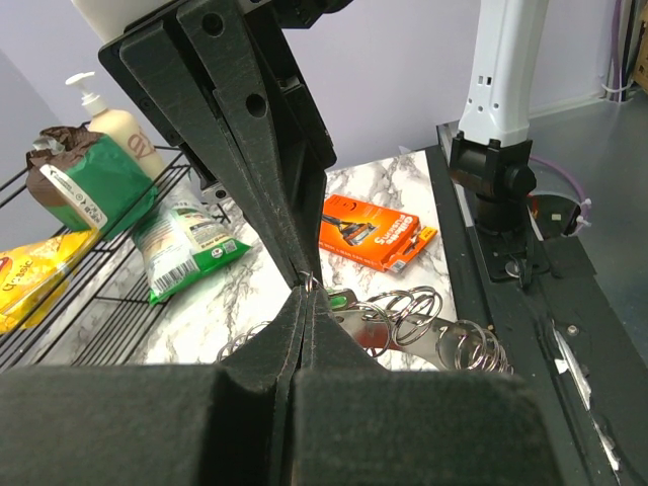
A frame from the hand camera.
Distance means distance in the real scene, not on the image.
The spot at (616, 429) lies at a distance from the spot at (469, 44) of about 0.60 m.
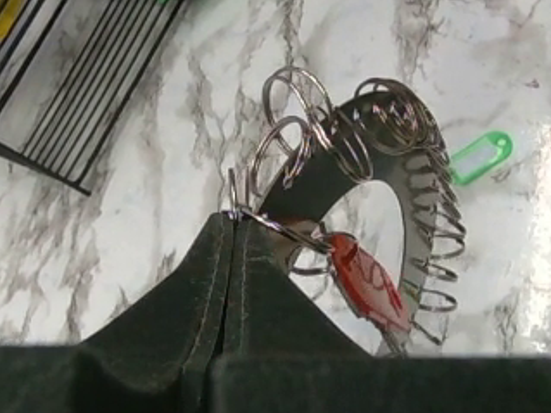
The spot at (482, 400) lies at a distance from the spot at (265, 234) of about 0.10 m.
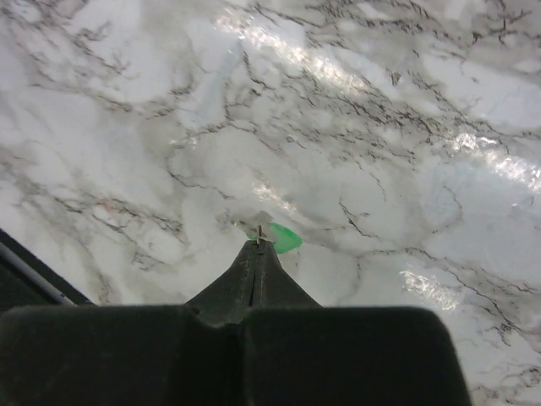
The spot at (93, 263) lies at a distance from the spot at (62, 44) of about 0.18 m.
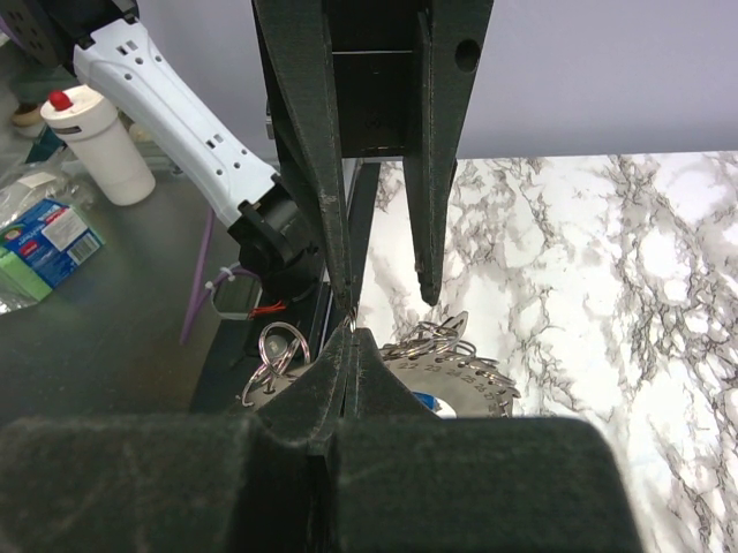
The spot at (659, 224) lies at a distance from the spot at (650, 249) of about 0.05 m.
